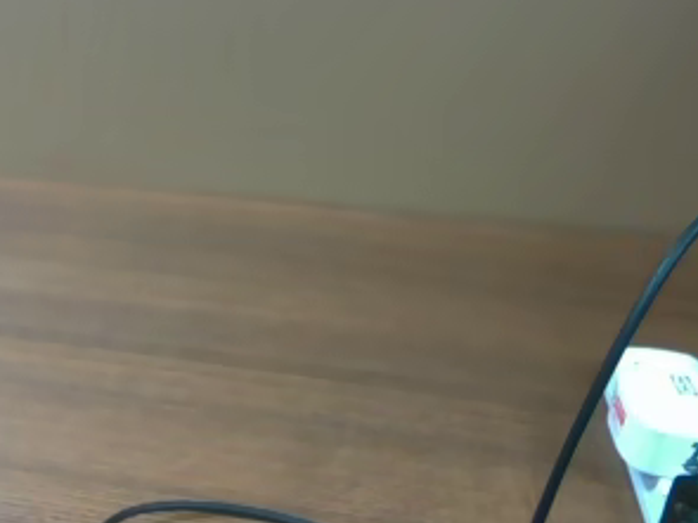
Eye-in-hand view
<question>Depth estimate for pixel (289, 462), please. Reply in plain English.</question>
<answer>Pixel (289, 462) appears at a camera distance of 37.0 centimetres.</answer>
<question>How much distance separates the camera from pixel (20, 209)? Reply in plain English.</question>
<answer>Pixel (20, 209) appears at a camera distance of 59.3 centimetres.</answer>
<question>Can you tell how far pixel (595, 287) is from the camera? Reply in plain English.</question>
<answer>From the lens, pixel (595, 287) is about 55.0 centimetres away.</answer>
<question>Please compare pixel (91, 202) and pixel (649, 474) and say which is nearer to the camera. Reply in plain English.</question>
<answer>Pixel (91, 202) and pixel (649, 474) differ in depth, and the closer of them is pixel (649, 474).</answer>
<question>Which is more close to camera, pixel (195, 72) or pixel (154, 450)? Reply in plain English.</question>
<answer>Weighing pixel (195, 72) against pixel (154, 450) for camera distance, the nearer is pixel (154, 450).</answer>
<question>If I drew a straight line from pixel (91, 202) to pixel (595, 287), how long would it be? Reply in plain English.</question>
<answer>Pixel (91, 202) and pixel (595, 287) are 39.4 centimetres apart.</answer>
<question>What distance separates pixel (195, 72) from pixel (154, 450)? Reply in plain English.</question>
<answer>The distance of pixel (195, 72) from pixel (154, 450) is about 33.6 centimetres.</answer>
